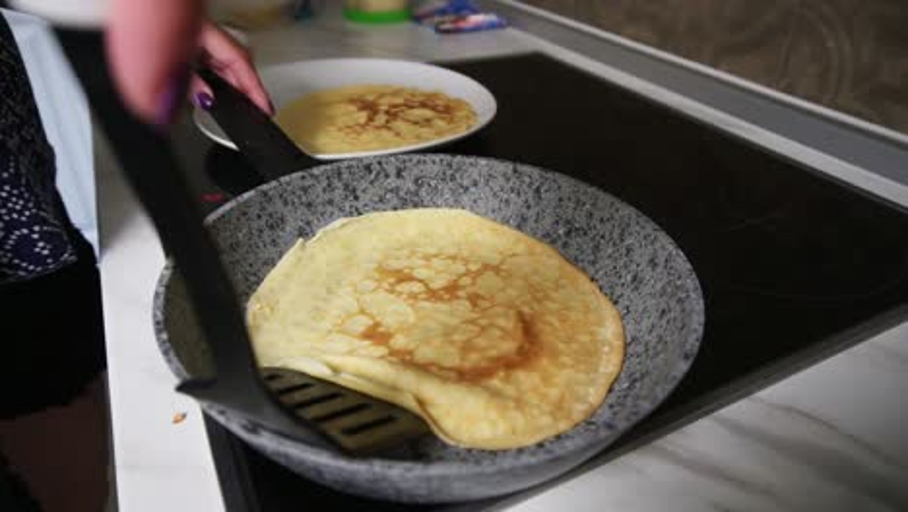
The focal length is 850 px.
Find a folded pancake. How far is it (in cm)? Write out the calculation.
Pixel: (443, 322)
Endpoints: (264, 284), (621, 361)
Span in the image = sqrt((621 - 264)^2 + (361 - 284)^2) = 365 px
Actual span ≈ 18.5 cm
Distance = focal length * actual span / span in the image = 850 * 18.5 / 365 = 43.1 cm
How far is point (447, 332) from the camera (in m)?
0.42
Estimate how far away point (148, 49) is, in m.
0.22
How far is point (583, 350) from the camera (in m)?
0.41
